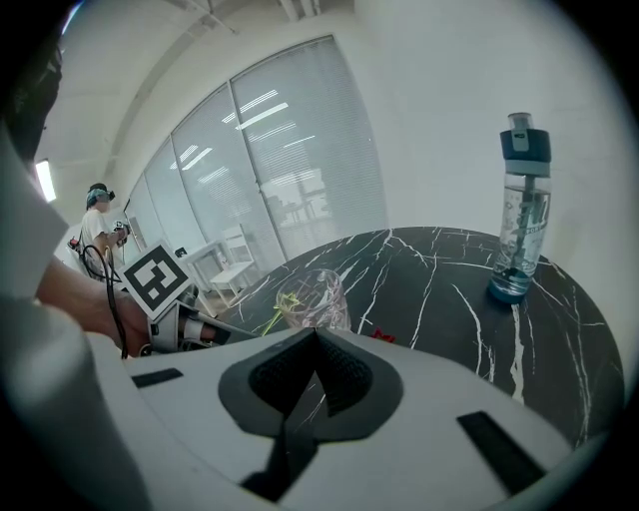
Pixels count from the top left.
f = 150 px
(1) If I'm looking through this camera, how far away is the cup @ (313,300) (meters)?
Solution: around 0.248 m
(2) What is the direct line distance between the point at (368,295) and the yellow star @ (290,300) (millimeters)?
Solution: around 148 mm
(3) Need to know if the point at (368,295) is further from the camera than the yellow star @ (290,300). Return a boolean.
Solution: true
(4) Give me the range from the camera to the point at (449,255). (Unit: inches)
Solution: around 11.3 in
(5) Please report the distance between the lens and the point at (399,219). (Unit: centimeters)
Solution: around 118.3 cm
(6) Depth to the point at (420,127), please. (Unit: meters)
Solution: around 0.801 m
